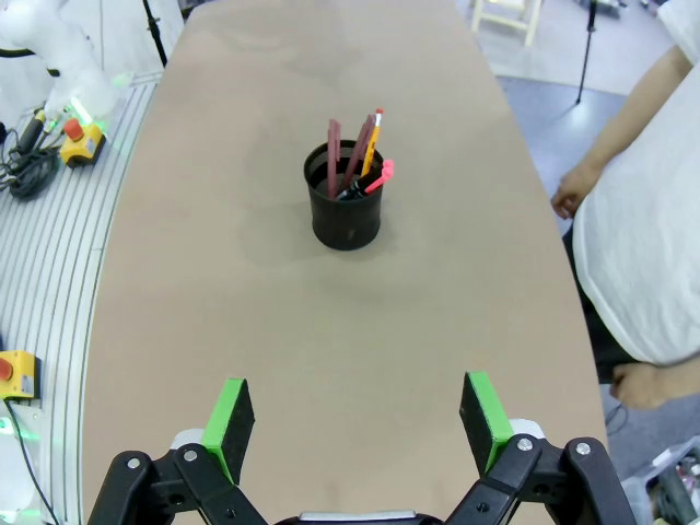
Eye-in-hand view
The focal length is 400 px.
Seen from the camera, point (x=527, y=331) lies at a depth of 0.42 m.
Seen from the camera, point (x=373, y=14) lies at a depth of 0.70 m.
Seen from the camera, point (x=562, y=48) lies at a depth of 2.25 m.
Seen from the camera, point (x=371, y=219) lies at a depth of 0.43 m.
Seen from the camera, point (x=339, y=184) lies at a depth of 0.43 m.
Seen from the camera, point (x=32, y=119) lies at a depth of 0.75 m.
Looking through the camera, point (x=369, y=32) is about 0.67 m away.
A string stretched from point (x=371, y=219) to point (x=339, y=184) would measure 0.05 m.
